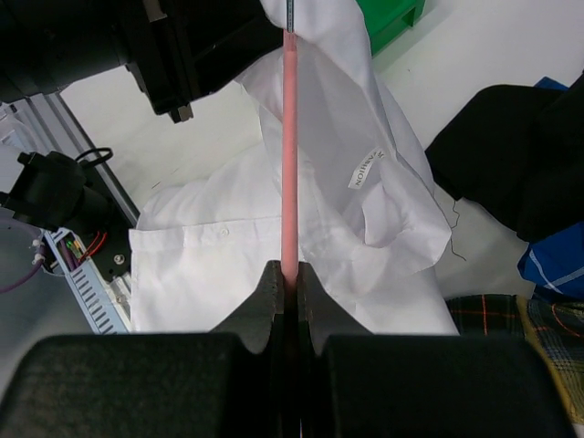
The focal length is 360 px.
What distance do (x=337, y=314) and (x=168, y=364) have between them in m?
0.064

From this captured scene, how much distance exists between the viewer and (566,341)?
0.256 meters

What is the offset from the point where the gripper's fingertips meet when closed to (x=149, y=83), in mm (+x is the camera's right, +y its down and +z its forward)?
(-63, -81, 8)

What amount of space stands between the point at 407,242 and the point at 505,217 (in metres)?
0.240

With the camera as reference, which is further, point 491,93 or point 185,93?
point 491,93

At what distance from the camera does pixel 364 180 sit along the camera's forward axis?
234mm

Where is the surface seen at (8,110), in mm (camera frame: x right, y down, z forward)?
(-510, -199, 627)

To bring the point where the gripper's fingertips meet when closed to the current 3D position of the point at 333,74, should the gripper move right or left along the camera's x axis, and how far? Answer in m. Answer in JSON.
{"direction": "right", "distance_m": 0.023}

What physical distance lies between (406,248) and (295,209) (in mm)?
115

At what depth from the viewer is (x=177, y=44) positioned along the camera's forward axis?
161mm

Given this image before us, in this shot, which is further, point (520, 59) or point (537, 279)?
point (520, 59)

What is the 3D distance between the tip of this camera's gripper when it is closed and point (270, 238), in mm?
313

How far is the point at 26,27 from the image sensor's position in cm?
12.8

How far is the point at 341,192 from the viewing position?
240 mm

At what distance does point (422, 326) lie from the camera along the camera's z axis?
0.336m

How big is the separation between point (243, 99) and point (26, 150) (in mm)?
378

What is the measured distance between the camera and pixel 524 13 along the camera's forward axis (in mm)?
510

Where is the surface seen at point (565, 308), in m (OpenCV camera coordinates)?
(0.173, 0.055, 0.227)

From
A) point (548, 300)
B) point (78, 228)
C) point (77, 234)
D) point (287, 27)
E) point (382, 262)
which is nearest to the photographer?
point (287, 27)

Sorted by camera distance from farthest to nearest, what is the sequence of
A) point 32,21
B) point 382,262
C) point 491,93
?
point 491,93
point 382,262
point 32,21

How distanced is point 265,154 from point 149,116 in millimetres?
216

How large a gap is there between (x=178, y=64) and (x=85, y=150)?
49.0cm

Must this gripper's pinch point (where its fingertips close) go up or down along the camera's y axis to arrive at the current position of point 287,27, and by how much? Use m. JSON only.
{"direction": "up", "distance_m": 0.111}

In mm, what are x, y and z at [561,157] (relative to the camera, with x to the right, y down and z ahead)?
(225, -55, 299)

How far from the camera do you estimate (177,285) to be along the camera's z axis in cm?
46.9

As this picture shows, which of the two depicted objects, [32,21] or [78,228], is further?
[78,228]

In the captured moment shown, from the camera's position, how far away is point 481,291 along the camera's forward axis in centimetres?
40.7
